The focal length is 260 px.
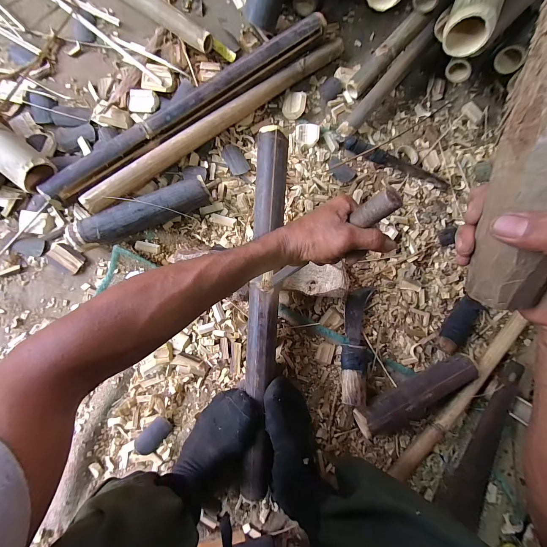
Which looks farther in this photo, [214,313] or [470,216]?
[214,313]

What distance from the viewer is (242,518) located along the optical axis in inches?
19.37

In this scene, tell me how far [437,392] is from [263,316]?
37.6 centimetres

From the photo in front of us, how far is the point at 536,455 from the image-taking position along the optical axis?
247mm

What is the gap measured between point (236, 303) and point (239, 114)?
1.295 ft

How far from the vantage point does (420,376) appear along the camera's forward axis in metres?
0.510

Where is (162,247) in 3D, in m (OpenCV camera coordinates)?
(-0.226, -0.053, 0.530)

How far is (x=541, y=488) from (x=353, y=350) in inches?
11.35

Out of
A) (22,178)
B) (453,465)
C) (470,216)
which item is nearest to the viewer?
(470,216)

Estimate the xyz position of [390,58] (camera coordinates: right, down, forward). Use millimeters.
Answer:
(254, -467, 562)

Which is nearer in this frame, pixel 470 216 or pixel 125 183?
pixel 470 216

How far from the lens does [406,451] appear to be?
0.529m

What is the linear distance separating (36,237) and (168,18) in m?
0.523

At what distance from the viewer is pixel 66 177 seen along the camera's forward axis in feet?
1.525

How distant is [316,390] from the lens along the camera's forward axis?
0.534 meters

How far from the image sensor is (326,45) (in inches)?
22.57

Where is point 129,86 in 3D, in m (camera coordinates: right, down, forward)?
(-0.303, -0.394, 0.544)

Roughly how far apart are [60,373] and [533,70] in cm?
37.3

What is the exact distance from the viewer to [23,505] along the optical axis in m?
0.135

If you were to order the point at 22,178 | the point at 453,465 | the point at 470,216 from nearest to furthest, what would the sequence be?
the point at 470,216 → the point at 22,178 → the point at 453,465

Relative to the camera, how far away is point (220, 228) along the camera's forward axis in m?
0.547

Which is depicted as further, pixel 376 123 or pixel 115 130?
pixel 376 123

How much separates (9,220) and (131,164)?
0.265m
